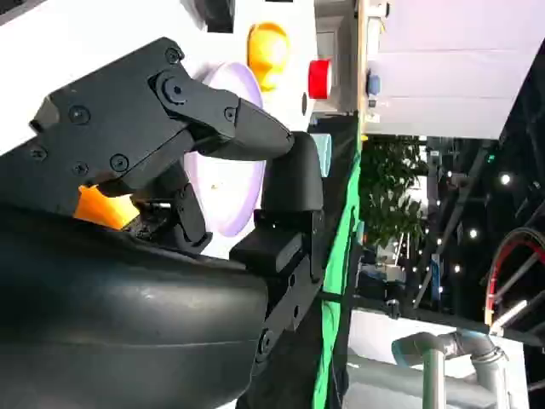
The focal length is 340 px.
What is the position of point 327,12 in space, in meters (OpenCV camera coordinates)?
(0.339, -1.225, 2.073)

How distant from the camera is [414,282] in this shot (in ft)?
17.397

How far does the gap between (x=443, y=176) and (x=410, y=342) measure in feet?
12.908

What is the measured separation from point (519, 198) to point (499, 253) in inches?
30.79

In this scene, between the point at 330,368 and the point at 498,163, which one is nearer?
the point at 330,368

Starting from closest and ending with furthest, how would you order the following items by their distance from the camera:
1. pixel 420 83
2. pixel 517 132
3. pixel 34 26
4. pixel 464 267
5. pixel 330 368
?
pixel 34 26 → pixel 330 368 → pixel 420 83 → pixel 517 132 → pixel 464 267

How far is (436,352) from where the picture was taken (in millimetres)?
1272

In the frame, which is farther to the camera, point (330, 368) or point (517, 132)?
point (517, 132)

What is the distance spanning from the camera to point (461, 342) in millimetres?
1502

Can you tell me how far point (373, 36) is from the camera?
2.032 m

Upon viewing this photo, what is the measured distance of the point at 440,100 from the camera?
2304 millimetres

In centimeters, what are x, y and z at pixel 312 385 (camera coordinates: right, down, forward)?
(9.9, 44.4, 82.6)

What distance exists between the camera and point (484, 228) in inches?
183.74

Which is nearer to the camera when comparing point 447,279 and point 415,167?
point 415,167

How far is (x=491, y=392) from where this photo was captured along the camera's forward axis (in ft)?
4.645

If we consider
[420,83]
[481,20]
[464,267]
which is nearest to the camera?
[481,20]

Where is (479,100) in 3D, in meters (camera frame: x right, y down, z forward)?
(1.400, -0.728, 2.249)

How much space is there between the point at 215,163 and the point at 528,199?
4790mm

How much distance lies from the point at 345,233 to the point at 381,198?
3.261m

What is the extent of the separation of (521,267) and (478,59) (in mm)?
3292

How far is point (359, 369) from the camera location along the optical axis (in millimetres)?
1546

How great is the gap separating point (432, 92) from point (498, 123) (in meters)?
0.545

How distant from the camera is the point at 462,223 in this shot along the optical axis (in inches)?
188.81
